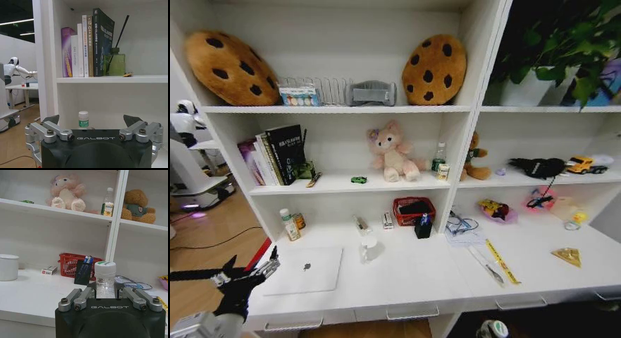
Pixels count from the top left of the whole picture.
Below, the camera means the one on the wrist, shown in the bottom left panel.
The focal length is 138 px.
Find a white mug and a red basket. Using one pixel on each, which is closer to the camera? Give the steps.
White mug: at (4, 267), depth ~ 53.8 cm
Red basket: at (72, 264), depth ~ 74.4 cm
Compare the depths: 53.8 < 74.4
Answer: white mug
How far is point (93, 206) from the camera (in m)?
0.89
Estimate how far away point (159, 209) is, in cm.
89.8
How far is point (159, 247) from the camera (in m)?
0.92
